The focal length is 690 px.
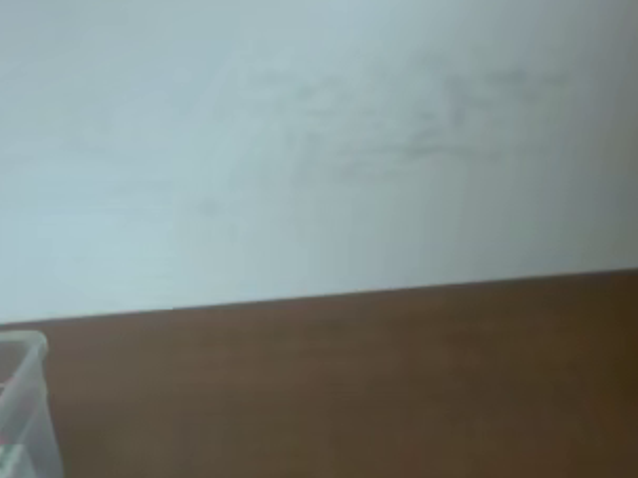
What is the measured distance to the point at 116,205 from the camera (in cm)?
61.3

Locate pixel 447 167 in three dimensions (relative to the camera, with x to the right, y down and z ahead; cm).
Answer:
(11.3, -6.2, 61.2)

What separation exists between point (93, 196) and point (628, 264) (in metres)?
0.50

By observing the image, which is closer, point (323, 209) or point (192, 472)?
point (192, 472)

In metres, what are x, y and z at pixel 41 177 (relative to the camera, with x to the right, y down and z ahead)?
(-0.247, -0.054, 0.603)

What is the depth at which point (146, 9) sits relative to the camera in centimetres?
55.3

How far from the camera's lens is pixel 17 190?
0.61 m

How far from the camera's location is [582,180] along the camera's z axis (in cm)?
62.2

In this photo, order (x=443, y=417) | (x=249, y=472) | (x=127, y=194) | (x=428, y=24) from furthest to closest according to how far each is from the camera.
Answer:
(x=127, y=194), (x=428, y=24), (x=443, y=417), (x=249, y=472)

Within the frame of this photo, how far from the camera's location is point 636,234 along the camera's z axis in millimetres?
644

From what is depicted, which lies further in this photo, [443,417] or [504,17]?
[504,17]

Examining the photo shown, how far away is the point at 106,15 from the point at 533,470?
461 millimetres

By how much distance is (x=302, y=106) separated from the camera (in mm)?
586

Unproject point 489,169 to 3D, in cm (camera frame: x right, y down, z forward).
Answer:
(15.1, -6.1, 61.5)

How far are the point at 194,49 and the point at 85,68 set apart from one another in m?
0.09

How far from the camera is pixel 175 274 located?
2.104 ft

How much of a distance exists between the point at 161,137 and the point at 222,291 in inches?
6.10

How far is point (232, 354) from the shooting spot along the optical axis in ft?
1.84

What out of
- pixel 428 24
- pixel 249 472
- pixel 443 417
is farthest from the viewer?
pixel 428 24

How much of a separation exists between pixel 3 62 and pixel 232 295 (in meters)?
0.28

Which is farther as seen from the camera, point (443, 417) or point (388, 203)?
point (388, 203)

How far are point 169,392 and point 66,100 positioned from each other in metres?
0.26

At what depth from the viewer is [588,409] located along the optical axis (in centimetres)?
45.9
